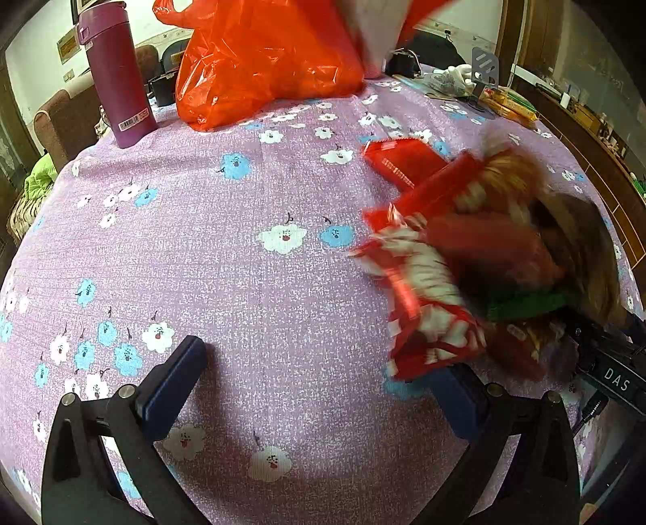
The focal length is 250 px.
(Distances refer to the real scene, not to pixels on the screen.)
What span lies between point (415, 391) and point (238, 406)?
8.1 cm

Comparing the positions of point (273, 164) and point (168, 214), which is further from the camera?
point (273, 164)

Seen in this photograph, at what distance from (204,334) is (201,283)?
30mm

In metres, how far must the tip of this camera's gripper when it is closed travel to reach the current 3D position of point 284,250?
0.047

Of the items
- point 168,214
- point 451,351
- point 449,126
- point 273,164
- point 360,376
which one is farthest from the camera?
point 449,126

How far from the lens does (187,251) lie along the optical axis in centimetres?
14.1

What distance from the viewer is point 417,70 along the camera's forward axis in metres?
0.341

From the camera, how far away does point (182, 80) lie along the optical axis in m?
0.228

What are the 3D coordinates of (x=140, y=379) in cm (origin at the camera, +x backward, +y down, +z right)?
(-9.6, 5.9, -8.8)

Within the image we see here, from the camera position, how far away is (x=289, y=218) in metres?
0.154

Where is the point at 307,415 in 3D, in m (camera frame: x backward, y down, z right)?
(-0.093, 0.065, -0.002)

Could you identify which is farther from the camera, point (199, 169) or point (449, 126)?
point (449, 126)

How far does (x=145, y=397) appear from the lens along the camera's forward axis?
0.060 metres

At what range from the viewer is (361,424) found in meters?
0.091

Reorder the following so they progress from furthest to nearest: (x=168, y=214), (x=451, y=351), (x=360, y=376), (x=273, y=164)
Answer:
(x=273, y=164) → (x=168, y=214) → (x=360, y=376) → (x=451, y=351)

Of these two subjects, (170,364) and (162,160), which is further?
(162,160)

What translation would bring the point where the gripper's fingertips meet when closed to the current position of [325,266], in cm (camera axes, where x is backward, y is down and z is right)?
(-0.4, -3.4, 0.8)

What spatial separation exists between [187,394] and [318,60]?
0.341m

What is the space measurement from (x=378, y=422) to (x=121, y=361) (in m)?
0.136

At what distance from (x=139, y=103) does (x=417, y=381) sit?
385mm

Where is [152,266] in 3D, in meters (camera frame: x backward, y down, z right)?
(-0.135, 0.001, -0.100)

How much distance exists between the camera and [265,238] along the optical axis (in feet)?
0.476

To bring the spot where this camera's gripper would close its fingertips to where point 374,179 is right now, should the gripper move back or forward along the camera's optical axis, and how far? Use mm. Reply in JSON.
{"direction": "forward", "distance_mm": 44}

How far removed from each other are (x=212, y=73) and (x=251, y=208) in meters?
0.180

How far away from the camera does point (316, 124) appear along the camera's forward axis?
0.726ft

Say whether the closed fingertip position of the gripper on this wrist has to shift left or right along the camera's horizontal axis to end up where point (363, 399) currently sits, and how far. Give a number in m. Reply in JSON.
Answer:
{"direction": "right", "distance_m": 0.023}

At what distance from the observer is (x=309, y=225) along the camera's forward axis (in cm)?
15.1
